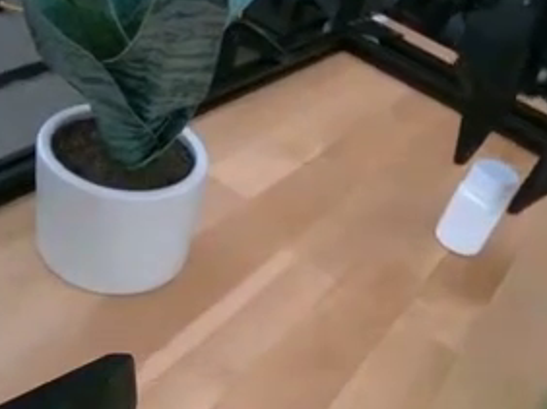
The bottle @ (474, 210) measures 4.0 centimeters across.
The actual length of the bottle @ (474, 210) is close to 7.8 centimeters.
